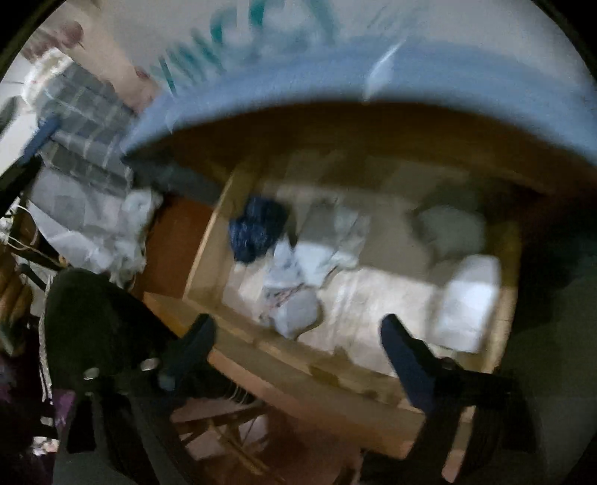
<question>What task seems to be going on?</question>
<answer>The gripper seems to be handling items in an open wooden drawer.</answer>
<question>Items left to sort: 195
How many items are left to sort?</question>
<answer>195 items</answer>
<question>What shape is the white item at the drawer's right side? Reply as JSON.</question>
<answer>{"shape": "roughly rectangular"}</answer>
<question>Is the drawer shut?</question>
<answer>No, it's open.</answer>
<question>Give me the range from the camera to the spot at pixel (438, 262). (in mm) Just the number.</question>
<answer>219</answer>
